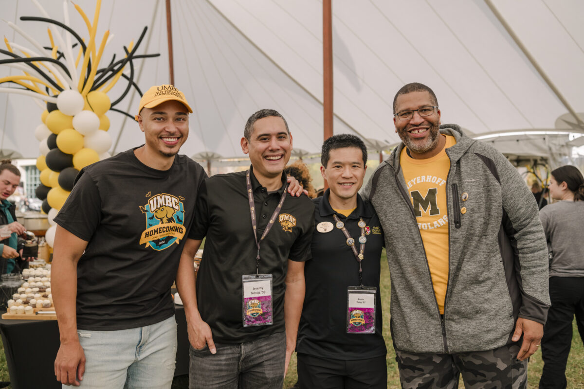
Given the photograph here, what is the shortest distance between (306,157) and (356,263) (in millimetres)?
9248

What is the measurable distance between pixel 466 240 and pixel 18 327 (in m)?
2.35

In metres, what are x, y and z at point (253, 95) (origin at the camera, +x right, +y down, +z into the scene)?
(-0.97, -2.52, 10.09)

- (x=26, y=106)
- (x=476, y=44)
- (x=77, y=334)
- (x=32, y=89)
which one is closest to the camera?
(x=77, y=334)

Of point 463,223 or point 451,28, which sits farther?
point 451,28

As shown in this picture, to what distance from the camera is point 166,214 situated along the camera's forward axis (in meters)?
1.44

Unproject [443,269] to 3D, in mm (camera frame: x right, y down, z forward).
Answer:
(610, 302, 1599)

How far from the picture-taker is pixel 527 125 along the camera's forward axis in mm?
5973

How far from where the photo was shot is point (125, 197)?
54.5 inches

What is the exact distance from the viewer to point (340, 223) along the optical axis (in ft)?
5.54

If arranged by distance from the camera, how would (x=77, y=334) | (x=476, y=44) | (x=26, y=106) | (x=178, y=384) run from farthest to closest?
1. (x=26, y=106)
2. (x=476, y=44)
3. (x=178, y=384)
4. (x=77, y=334)

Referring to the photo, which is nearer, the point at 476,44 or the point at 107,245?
the point at 107,245

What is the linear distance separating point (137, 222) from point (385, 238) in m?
1.01

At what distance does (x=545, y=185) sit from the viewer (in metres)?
6.96

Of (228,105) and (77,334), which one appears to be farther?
(228,105)

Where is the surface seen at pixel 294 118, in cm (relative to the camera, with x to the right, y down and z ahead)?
(7, -187, 981)

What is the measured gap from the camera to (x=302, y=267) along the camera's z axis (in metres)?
1.65

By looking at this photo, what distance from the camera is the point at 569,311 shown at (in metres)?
2.73

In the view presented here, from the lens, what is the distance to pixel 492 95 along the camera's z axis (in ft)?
19.2

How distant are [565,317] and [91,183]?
302 cm

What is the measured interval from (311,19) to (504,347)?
6.68 meters

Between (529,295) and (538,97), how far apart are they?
190 inches

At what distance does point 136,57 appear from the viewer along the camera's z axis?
16.6 ft
